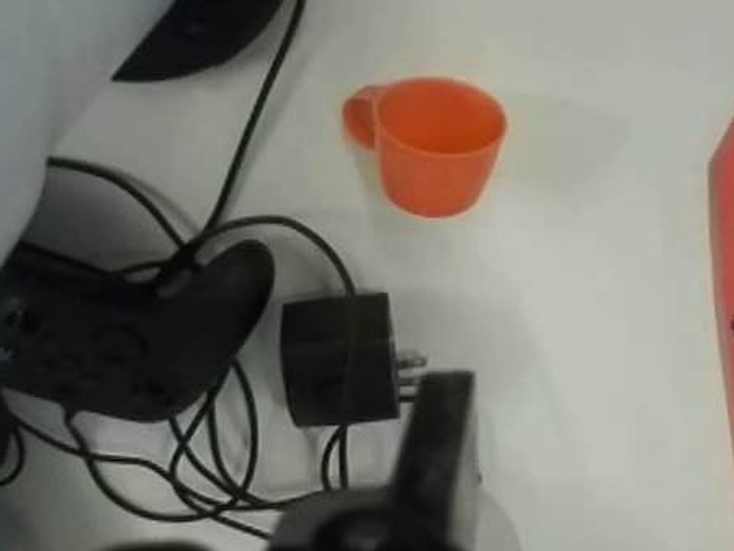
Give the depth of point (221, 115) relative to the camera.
22.6 inches
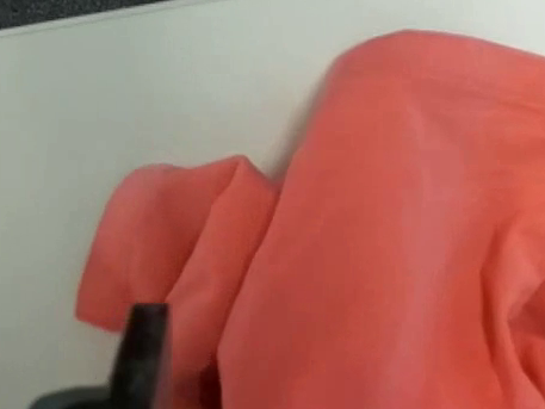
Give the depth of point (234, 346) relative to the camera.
13.2 inches
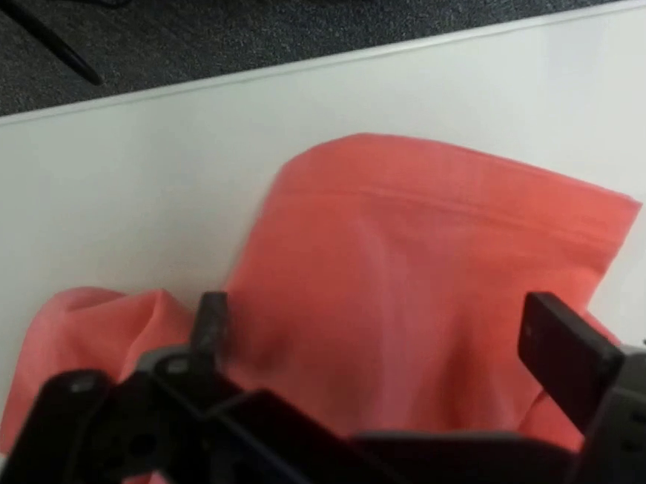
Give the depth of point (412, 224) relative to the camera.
7.6 inches
